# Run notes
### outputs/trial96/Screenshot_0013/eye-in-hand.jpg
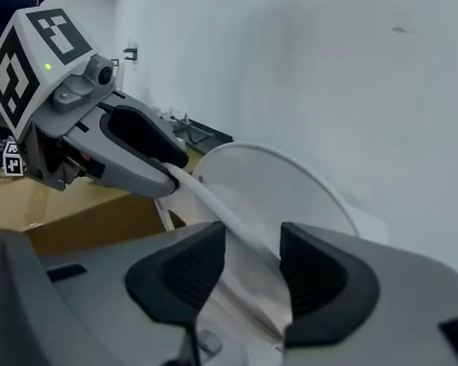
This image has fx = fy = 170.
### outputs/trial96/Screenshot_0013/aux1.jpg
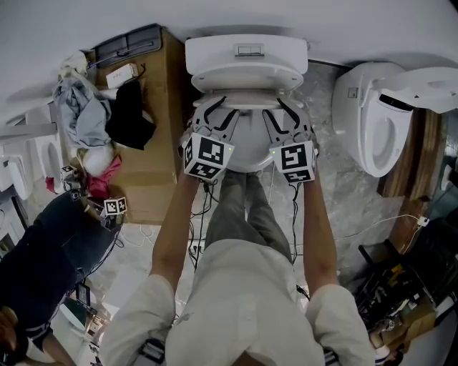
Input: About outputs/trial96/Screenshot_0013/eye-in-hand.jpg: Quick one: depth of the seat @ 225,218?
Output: 11.8 cm
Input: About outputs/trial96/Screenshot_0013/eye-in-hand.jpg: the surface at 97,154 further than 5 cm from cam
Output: Yes
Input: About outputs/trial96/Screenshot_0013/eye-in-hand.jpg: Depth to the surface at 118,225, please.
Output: 39.6 cm
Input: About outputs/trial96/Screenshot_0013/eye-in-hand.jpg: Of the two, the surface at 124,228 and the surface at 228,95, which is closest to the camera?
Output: The surface at 124,228
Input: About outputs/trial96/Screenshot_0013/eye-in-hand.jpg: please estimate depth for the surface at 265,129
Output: 43.7 cm
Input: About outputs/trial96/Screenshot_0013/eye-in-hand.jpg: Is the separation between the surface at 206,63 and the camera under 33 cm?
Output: No
